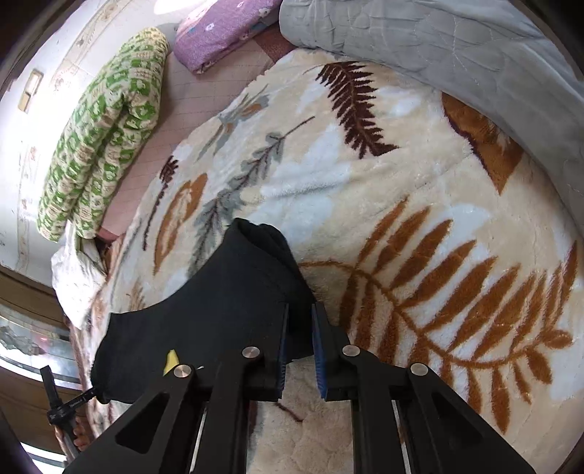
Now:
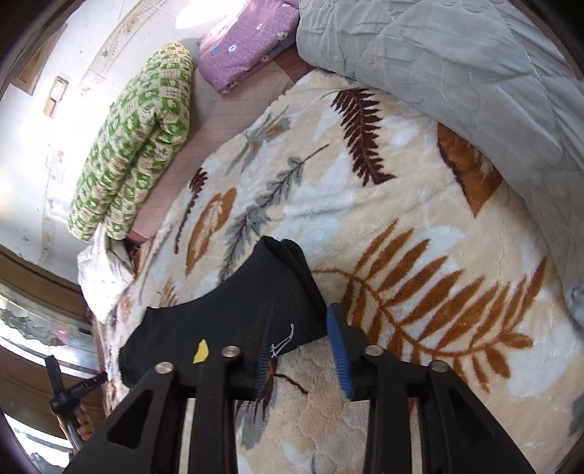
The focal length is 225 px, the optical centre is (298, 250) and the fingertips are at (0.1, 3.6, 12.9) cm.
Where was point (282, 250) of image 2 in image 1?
[260, 235]
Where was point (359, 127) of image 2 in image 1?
[350, 97]
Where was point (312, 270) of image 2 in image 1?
[300, 263]
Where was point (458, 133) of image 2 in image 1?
[468, 103]
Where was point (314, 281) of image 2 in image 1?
[302, 277]
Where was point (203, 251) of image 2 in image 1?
[170, 246]
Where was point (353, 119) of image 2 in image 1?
[342, 90]
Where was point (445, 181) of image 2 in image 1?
[461, 152]
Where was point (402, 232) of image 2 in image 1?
[416, 211]
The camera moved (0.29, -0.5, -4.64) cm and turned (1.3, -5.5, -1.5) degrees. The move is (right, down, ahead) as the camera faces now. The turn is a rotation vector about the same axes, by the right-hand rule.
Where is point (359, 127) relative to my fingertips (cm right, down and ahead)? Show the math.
In image 1: (350, 97)
Lens distortion: too large to triangulate
Estimated depth ≈ 23.4 cm
Right of the camera ≈ 7.4 cm
Down from the camera ≈ -14.9 cm
Offset = (right, down, depth) - fingertips = (7.4, -14.9, 23.4) - (0.1, 3.6, 12.9) = (7.3, -18.5, 10.5) cm
Between the fingers? no
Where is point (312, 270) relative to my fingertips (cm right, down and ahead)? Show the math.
In image 1: (300, 263)
Lens distortion: small
With the camera's turn undone = (300, 263) rotated by (-1.3, 5.5, 1.5) degrees = (321, 269)
Shift in x = 321 - 312 = 9 px, too small to triangulate
Estimated depth ≈ 19.9 cm
Right of the camera = (x - centre x) · depth / focal length = (312 - 298) · 19.9 / 225 = 1.2 cm
Down from the camera = (y - centre y) · depth / focal length = (270 - 250) · 19.9 / 225 = 1.8 cm
Offset = (right, down, depth) - fingertips = (1.2, 1.8, 19.9) - (0.1, 3.6, 12.9) = (1.1, -1.8, 7.0) cm
Between the fingers? no
